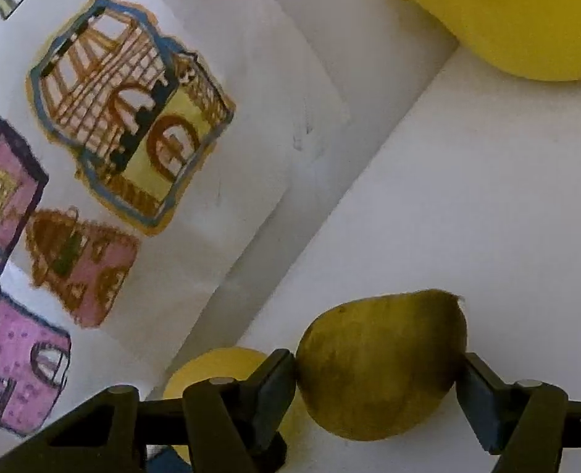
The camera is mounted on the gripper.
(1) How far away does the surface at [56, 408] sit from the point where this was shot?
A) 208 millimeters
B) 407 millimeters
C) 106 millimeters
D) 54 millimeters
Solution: A
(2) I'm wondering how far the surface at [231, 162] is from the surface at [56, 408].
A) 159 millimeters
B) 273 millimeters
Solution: A
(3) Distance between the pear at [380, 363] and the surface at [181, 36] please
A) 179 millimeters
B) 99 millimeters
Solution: A
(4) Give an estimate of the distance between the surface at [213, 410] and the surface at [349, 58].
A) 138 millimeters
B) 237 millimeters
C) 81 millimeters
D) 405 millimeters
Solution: B
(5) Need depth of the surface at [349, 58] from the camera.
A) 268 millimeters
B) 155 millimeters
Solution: A
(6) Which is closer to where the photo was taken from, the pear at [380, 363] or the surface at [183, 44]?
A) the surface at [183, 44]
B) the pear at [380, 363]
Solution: B
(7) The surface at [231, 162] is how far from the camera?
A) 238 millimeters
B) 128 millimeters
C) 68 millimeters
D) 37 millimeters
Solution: A
